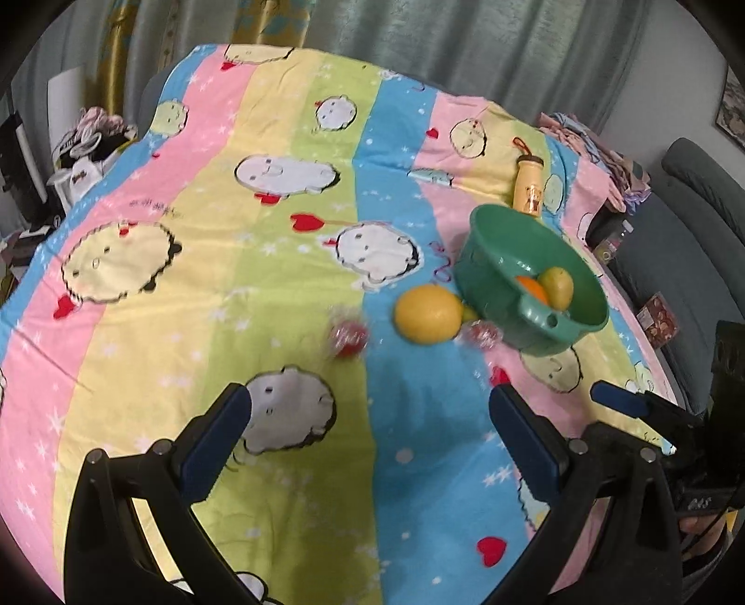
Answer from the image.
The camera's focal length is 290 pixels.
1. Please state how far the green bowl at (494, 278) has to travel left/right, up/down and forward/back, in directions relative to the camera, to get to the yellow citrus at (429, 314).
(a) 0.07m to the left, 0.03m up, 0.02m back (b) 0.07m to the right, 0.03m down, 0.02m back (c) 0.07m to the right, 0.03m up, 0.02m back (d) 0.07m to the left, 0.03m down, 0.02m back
d
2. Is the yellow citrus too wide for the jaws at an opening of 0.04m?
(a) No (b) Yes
b
